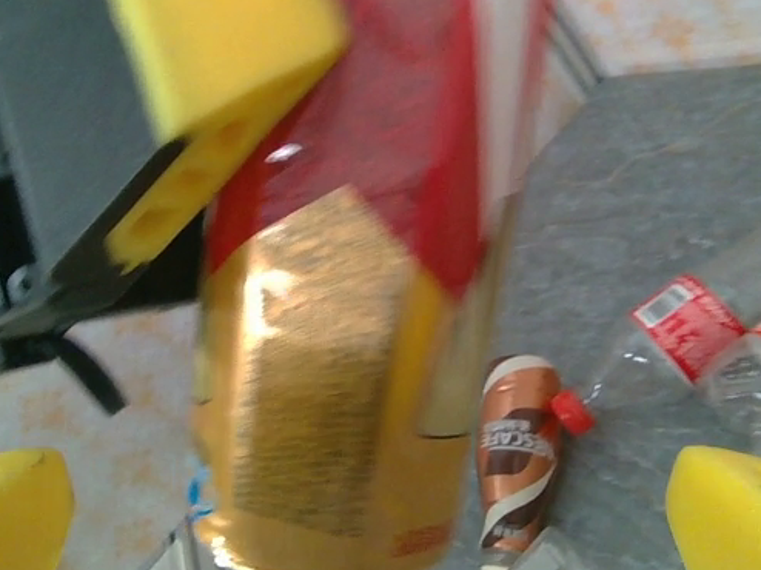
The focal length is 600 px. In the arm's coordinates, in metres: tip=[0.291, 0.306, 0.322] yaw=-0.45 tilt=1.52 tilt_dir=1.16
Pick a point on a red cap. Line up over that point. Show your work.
Red cap: at (573, 412)
Spot straight below the gripper: below the image
Offset right in the image ≈ -0.033 m
Offset up in the image ≈ 0.236 m
Image right, in the arm's axes = (cos(yaw), sin(yaw)) = (cos(-0.45), sin(-0.45)) = (0.900, -0.435)
Image up, in the arm's axes = (-sin(yaw), cos(yaw)) = (0.435, 0.900)
Move = offset right · image right + offset up · image up = -0.033 · (0.900, -0.435) + 0.236 · (0.435, 0.900) = (0.073, 0.227) m
Goal = tip + move = (0.291, 0.306) + (0.073, 0.227) = (0.364, 0.533) m
Length of the move = √(0.073² + 0.227²) = 0.238 m
Lined up already (within 0.02 m)? 0.238 ≥ 0.02, so no
